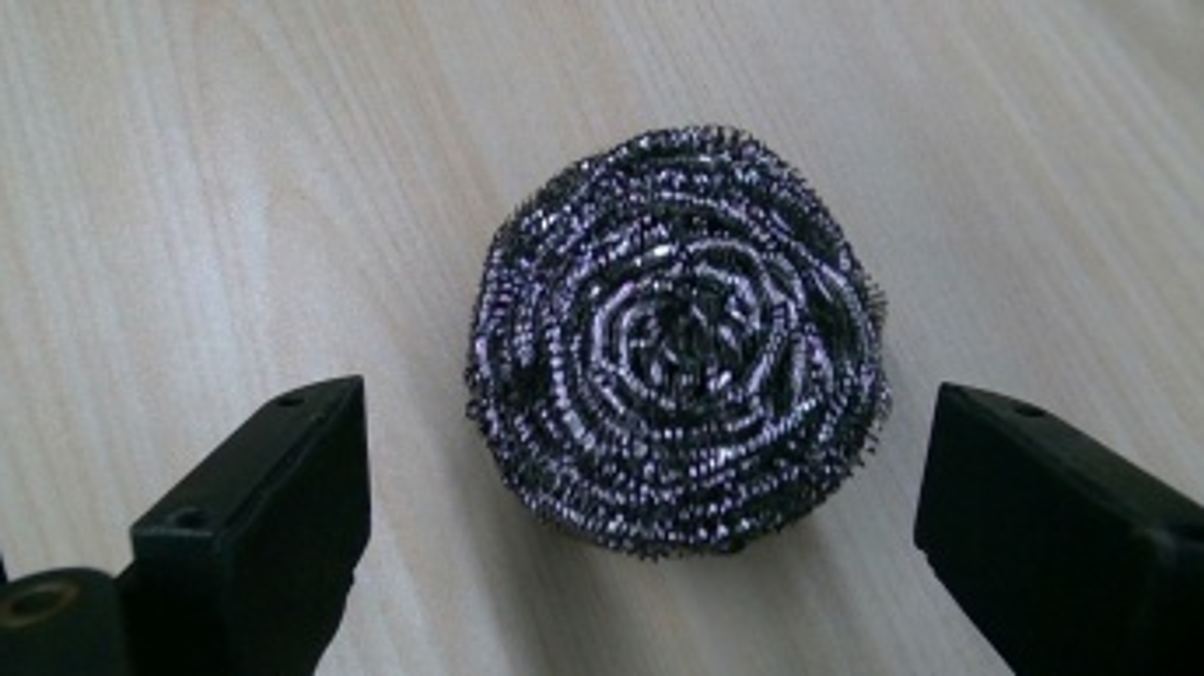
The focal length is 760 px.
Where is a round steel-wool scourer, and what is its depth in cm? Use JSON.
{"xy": [680, 394], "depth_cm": 9.6}
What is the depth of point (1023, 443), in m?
0.078
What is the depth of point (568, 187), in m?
0.107
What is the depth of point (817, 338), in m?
0.097
